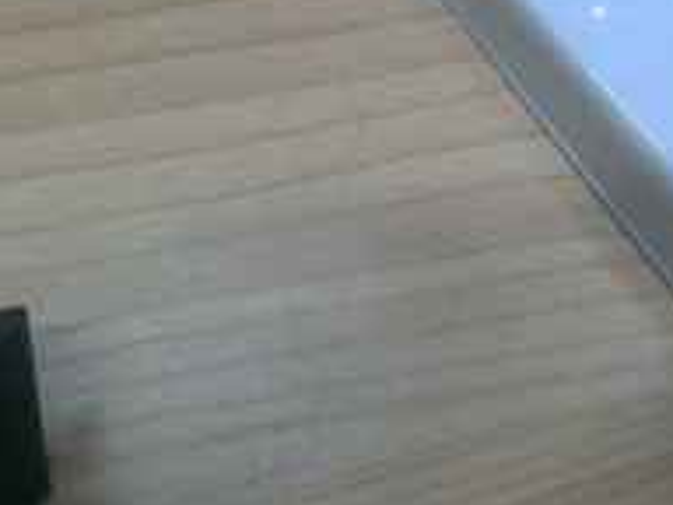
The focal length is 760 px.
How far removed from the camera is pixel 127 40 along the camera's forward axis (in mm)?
131

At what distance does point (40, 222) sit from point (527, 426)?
0.076m

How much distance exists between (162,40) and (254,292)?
50 millimetres

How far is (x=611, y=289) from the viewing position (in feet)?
0.356

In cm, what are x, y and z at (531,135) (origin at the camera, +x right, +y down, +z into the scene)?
(3.1, -1.8, 12.1)

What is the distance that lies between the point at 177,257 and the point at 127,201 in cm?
1.3

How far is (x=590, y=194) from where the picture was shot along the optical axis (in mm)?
116

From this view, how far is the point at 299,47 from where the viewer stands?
131 millimetres

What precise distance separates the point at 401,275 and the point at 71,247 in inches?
1.90

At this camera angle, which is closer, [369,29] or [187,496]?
[187,496]

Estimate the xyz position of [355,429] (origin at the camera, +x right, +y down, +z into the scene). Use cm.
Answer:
(0.3, 2.3, 9.9)

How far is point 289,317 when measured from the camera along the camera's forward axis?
107mm

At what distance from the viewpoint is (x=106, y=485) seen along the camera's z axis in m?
0.096

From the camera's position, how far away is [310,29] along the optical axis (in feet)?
0.434

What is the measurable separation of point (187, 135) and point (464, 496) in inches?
2.72

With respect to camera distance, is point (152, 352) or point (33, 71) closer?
point (152, 352)

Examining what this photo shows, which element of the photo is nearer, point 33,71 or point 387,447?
point 387,447

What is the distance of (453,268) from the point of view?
0.362 feet

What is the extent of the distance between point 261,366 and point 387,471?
0.073ft

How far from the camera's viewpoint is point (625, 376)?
10.2cm

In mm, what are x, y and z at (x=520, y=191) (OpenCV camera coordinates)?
(28, -9, 116)
